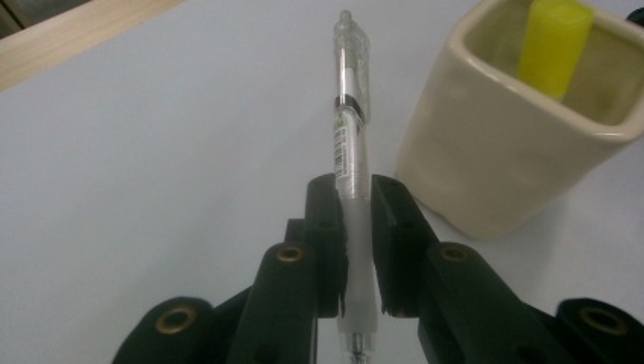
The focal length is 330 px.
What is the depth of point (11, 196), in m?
0.203
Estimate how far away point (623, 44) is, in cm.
15.2
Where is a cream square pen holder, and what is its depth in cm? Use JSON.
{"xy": [503, 144], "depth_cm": 14.0}
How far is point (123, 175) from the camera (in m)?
0.215
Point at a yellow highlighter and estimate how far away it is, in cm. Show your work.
Location: (555, 40)
Edge pixels: (524, 36), (580, 54)
Size in the image = sqrt((580 - 524)^2 + (54 - 36)^2) = 59 px
Actual size ≈ 2.5 cm
Distance from the camera = focal length * actual size / size in the image = 330 * 2.5 / 59 = 14.0 cm
